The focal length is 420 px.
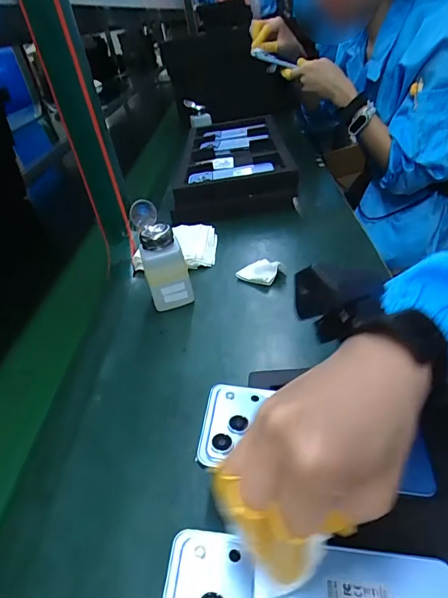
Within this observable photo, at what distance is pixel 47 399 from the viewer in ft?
1.636

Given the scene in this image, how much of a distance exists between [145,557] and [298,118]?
1.192m

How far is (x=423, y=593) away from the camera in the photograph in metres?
0.234

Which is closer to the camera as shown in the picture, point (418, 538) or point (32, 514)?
point (418, 538)

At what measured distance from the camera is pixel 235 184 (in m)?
0.724

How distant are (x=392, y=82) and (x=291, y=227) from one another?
1.082 ft

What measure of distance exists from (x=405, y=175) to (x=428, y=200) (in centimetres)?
8.4

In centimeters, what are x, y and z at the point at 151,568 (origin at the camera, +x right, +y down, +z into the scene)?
(-5.0, 18.5, 28.8)

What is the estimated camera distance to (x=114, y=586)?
281mm

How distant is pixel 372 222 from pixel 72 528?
2.728 feet

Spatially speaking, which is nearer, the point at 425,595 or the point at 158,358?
the point at 425,595

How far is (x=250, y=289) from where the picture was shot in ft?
1.811

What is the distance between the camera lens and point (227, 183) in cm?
72.7

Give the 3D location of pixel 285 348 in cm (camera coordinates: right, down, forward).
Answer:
(6.6, 5.3, 45.0)

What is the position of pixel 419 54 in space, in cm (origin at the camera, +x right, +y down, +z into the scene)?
(31.5, -39.4, 67.4)

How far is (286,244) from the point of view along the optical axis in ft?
2.056

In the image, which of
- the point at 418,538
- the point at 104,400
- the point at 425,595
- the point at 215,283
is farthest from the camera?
the point at 215,283

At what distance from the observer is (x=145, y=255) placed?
1.632 feet

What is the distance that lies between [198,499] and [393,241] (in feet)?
2.426

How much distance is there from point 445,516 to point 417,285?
0.489 ft

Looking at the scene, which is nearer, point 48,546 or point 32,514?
point 48,546

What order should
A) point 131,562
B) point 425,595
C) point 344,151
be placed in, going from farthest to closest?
point 344,151 → point 131,562 → point 425,595

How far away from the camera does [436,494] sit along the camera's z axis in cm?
27.7
